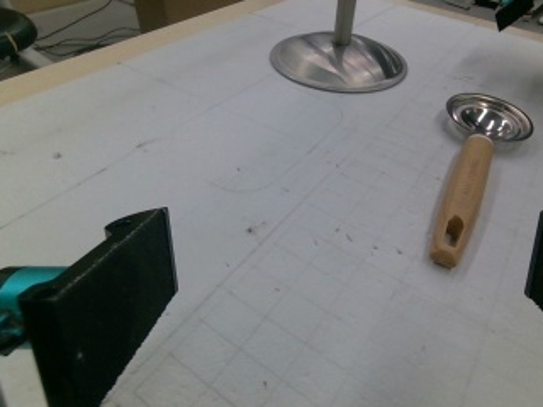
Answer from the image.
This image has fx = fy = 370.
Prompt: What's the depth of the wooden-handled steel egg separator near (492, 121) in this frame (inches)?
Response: Around 12.5 inches

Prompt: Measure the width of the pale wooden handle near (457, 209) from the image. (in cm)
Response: Around 2.1 centimetres

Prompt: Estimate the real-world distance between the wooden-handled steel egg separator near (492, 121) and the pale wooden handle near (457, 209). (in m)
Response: Around 0.139 metres

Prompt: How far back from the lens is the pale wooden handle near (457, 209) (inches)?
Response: Around 8.8 inches

